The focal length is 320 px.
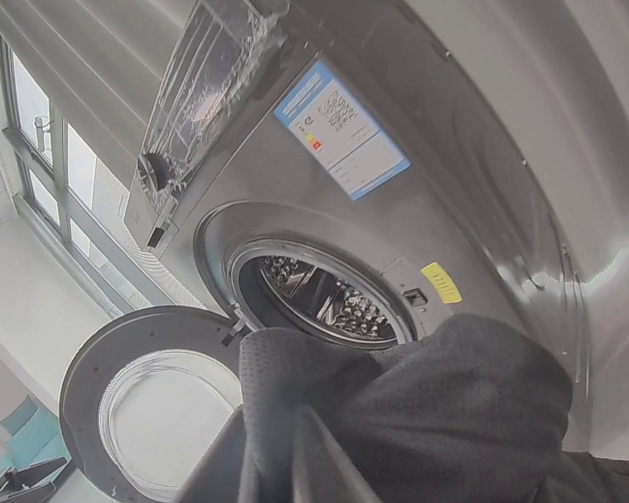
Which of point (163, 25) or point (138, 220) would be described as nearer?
point (138, 220)

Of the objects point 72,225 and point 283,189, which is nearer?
point 283,189

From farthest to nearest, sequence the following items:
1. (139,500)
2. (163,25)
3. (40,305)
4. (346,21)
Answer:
(40,305) > (163,25) > (139,500) > (346,21)

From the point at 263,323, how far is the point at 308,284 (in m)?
0.163

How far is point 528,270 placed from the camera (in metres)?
0.337

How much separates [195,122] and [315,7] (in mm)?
168

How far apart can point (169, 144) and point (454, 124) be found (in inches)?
13.45

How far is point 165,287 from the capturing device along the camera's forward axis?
2541mm

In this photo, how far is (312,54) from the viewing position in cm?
21.7

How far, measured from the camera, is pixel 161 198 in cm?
43.8

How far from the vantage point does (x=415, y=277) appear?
13.05 inches

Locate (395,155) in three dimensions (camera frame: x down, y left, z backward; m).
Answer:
(-0.076, -0.066, -0.244)

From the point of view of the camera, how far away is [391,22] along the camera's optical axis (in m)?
0.349

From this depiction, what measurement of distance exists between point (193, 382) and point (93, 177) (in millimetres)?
2148

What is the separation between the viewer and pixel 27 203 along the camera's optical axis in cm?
287.4

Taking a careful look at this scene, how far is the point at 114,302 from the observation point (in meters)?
3.238

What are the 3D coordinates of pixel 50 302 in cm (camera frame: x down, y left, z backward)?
(62.4, 298.1, -282.2)

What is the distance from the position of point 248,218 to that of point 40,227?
13.420ft

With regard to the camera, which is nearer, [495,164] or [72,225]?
[495,164]

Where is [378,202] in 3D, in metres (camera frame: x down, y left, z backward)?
(-0.044, -0.058, -0.283)

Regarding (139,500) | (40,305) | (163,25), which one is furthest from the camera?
(40,305)

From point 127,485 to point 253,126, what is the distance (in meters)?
0.682

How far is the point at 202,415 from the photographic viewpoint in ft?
1.833
